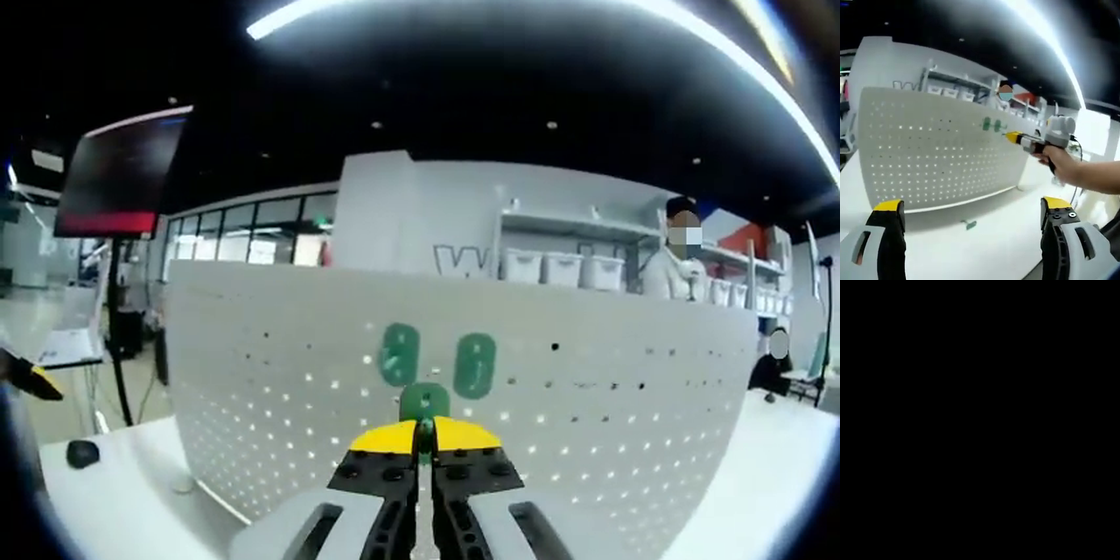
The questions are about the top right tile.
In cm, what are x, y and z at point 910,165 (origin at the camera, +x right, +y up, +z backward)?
(-18.2, -6.7, -28.7)

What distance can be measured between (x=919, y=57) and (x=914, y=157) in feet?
9.287

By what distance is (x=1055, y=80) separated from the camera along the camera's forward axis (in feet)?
9.492

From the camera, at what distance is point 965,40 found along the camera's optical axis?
1933mm

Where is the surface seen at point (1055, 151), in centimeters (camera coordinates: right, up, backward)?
(17.7, -2.5, -25.0)

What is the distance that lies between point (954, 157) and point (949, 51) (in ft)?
9.807

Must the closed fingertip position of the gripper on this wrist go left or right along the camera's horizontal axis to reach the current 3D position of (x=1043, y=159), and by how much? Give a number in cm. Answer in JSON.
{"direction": "right", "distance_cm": 19.5}

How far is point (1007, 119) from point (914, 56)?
2.794 meters

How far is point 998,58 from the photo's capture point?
2.558m

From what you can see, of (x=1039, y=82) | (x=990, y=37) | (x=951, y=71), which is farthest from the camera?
(x=1039, y=82)

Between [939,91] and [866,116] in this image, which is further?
[939,91]

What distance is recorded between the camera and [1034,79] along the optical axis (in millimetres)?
3253

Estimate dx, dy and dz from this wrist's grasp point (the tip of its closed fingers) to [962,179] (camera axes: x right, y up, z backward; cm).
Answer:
(-4.6, -8.2, -28.4)

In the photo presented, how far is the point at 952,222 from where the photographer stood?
0.332 meters

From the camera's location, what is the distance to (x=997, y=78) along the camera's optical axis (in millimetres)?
2823

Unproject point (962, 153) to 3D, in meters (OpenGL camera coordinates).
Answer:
(-0.055, -0.042, -0.378)

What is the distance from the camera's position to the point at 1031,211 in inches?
17.59

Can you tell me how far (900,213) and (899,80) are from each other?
284.0 centimetres

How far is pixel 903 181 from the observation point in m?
0.282

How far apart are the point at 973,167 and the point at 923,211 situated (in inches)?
9.36

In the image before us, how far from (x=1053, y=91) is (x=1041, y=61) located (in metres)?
1.795

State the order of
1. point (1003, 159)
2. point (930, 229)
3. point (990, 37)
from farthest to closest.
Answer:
point (990, 37) → point (1003, 159) → point (930, 229)

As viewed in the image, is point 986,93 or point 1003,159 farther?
point 986,93

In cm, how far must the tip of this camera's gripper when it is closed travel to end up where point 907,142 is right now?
22.7

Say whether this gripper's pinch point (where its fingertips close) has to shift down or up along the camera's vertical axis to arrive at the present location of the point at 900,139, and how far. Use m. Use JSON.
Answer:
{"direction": "up", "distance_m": 0.056}

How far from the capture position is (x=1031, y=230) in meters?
0.331
